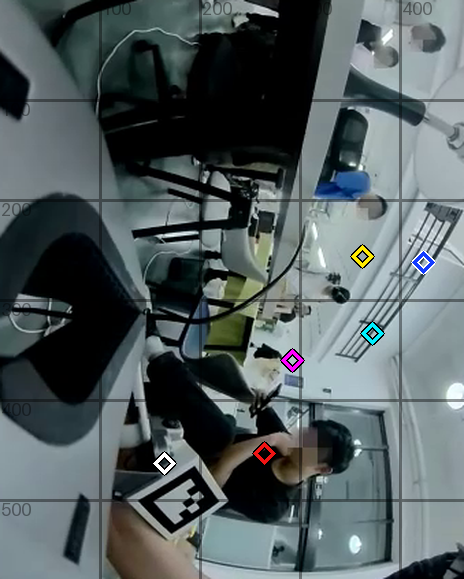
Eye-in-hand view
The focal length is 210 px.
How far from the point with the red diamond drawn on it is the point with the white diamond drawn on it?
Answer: about 0.80m
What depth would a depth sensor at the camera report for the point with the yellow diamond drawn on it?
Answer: about 3.21m
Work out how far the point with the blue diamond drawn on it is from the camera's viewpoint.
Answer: about 2.90m
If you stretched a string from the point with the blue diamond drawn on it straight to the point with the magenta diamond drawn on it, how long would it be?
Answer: about 3.48m
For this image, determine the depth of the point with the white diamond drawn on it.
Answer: about 0.12m
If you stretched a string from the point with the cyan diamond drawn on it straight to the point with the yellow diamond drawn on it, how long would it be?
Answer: about 2.02m
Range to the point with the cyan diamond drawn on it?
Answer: about 4.06m
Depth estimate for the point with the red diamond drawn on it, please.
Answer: about 0.68m
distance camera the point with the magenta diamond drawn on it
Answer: about 4.64m
